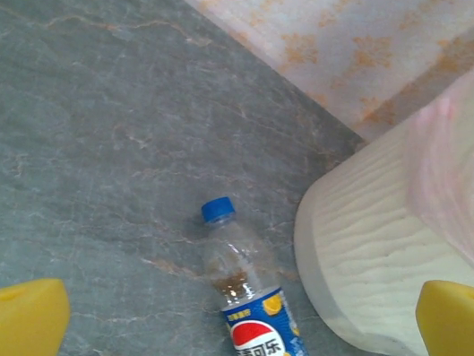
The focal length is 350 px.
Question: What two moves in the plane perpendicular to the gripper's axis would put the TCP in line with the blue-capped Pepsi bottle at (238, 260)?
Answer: Left 0.3 cm, down 13.9 cm

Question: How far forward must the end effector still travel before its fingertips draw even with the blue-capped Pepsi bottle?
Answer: About 17.6 cm

